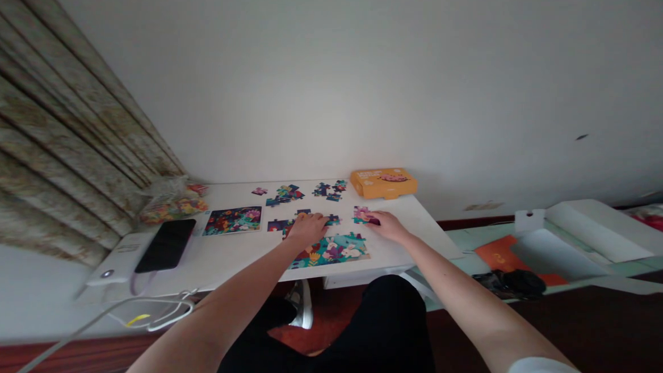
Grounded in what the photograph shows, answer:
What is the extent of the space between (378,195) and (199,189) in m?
0.645

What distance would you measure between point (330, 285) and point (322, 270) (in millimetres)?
423

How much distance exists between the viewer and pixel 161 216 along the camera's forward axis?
508 mm

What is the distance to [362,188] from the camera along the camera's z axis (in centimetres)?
63.6

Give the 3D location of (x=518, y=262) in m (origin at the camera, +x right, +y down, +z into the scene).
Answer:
(0.694, 0.375, 0.657)

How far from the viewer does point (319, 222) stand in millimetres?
484

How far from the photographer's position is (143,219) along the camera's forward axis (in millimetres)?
495

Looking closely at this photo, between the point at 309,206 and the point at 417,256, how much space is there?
0.366m

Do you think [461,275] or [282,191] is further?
[282,191]

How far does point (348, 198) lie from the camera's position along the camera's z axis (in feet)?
2.158

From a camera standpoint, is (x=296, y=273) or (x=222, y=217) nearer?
(x=296, y=273)

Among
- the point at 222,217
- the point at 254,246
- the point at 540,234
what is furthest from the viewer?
the point at 540,234

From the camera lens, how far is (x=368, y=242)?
1.641ft

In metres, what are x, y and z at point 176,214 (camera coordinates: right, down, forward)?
(-0.467, 0.113, 0.527)

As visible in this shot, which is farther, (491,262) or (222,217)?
(491,262)

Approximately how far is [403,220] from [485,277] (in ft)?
1.133

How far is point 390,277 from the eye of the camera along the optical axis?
2.065 feet

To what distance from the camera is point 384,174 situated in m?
0.702

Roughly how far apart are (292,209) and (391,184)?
381mm

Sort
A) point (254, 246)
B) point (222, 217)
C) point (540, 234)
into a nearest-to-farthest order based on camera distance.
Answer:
1. point (254, 246)
2. point (222, 217)
3. point (540, 234)

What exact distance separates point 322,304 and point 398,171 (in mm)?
1572

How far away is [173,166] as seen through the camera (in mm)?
577

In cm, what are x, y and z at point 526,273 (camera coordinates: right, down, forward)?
(52.0, 30.9, 47.1)
